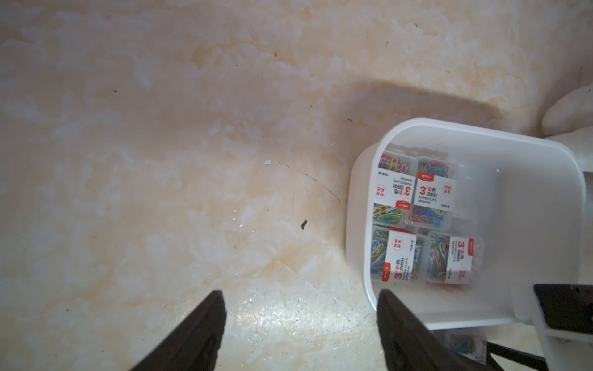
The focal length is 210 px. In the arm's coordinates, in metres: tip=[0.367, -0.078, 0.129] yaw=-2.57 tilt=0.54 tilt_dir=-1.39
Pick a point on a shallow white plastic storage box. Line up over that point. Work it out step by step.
Shallow white plastic storage box: pixel (519, 194)
Spot straight below the gripper: (272, 240)
Error right in the image ≈ 0.309 m
Error up in the image ≈ 0.043 m
Image right, in the arm's axes = (cos(yaw), sin(yaw)) = (cos(-2.57), sin(-2.57)) = (-0.841, -0.541)
Image up, in the arm's axes = (-sin(yaw), cos(yaw)) = (0.541, -0.841)
Move = error right × image right + error up × image up = 0.309 × (-0.841, -0.541) + 0.043 × (0.541, -0.841) = (-0.237, -0.203) m
Goal = tip + move = (0.367, -0.078) + (-0.237, -0.203) = (0.130, -0.281) m
Length of the move = √((-0.237)² + (-0.203)²) = 0.312 m
Lined up to begin with (within 0.02 m)? 0.312 ≥ 0.02, so no
